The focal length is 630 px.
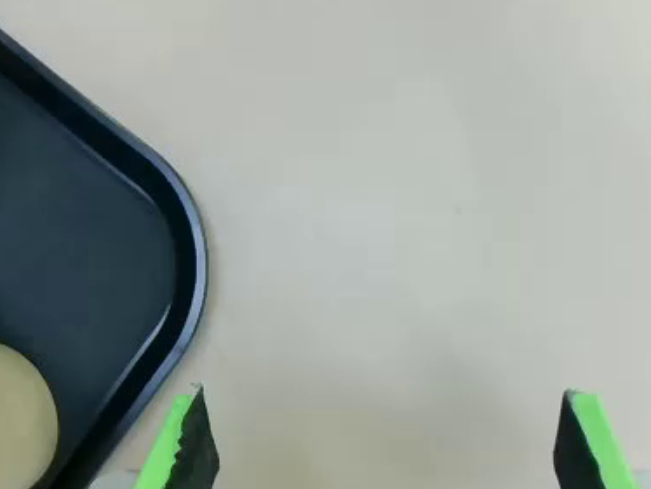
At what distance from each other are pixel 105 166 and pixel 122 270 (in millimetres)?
44

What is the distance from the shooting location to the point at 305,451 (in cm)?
24.0

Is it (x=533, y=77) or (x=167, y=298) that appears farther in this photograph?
(x=533, y=77)

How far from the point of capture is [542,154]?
26.3 centimetres

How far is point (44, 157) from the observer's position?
24.9cm

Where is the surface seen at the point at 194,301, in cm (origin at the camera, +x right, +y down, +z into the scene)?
(-5.0, 2.2, 23.4)

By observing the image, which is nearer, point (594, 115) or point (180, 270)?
point (180, 270)

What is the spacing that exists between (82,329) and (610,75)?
26.2cm

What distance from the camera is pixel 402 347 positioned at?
248 millimetres

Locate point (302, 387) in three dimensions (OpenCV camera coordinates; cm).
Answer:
(-1.0, 5.6, 24.3)

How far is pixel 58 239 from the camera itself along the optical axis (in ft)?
0.803

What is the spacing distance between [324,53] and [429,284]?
109mm

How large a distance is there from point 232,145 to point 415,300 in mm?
98

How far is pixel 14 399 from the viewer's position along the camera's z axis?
0.198 meters

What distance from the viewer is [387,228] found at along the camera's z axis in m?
0.254

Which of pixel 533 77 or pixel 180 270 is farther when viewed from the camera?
pixel 533 77

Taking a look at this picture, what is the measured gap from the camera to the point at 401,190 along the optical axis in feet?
0.843

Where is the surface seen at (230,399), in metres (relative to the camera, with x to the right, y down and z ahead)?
(-0.038, 0.061, 0.241)

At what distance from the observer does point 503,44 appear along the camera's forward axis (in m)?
0.269

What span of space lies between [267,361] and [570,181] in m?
0.151

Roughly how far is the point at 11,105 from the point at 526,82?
232mm
